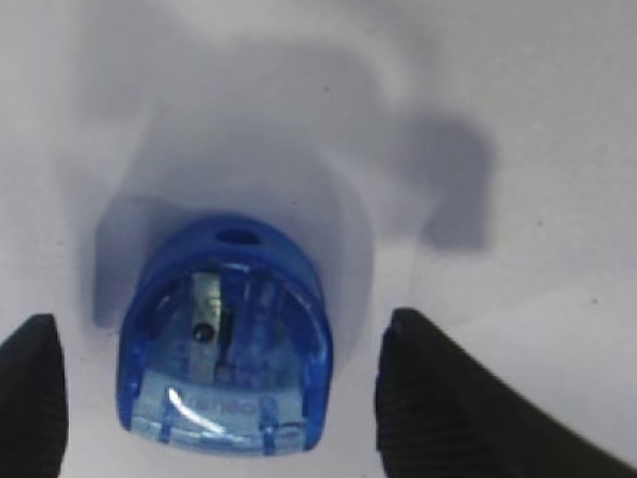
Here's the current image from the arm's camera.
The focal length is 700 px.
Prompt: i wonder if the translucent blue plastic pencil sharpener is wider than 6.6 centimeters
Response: No.

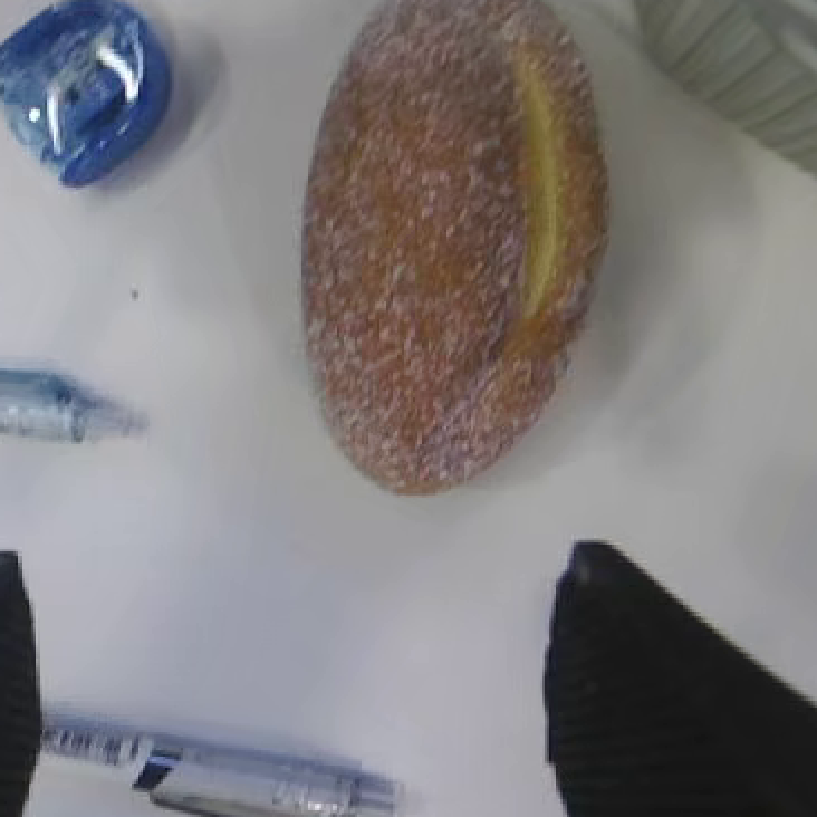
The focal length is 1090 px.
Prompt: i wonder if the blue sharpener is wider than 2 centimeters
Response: Yes.

